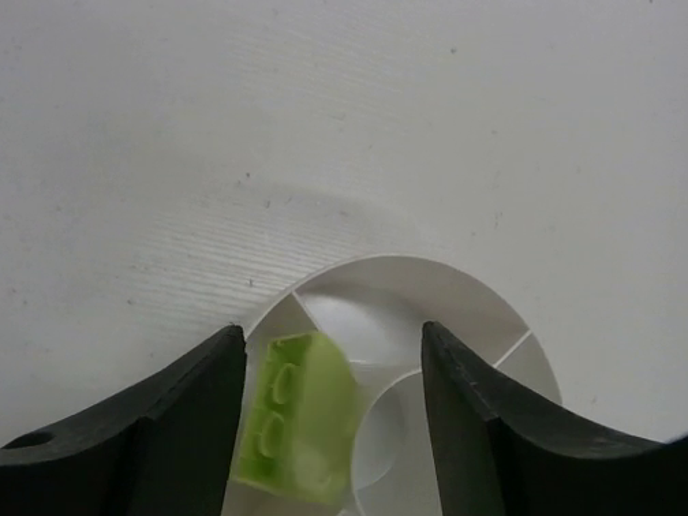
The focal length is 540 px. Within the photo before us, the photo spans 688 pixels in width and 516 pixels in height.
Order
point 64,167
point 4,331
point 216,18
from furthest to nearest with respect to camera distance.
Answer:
point 216,18
point 64,167
point 4,331

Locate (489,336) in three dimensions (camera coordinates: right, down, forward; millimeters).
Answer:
(63, 34, 231)

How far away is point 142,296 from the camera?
0.266m

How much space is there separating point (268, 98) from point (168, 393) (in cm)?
24.0

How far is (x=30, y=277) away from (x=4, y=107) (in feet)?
0.277

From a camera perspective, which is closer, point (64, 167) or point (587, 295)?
point (64, 167)

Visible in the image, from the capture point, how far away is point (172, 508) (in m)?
0.090

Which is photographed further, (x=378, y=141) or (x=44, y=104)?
(x=378, y=141)

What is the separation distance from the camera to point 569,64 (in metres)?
0.386

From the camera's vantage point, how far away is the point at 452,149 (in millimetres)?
340

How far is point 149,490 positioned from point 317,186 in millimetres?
239

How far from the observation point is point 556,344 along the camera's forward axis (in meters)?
0.339

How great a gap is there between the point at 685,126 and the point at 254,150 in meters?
0.341

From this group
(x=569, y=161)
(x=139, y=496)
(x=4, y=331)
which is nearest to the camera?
(x=139, y=496)

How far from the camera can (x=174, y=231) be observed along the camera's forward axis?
0.906 ft

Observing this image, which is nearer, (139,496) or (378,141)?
(139,496)

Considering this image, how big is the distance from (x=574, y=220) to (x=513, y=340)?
174mm

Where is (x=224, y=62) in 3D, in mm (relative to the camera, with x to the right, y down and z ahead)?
(-66, -109, 302)

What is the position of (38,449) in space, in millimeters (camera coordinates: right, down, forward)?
(-39, 24, 68)

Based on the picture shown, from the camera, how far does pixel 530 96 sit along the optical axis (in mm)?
369

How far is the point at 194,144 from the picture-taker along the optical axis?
288 mm

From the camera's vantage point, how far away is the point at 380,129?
0.326 meters

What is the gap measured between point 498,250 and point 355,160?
4.19 inches
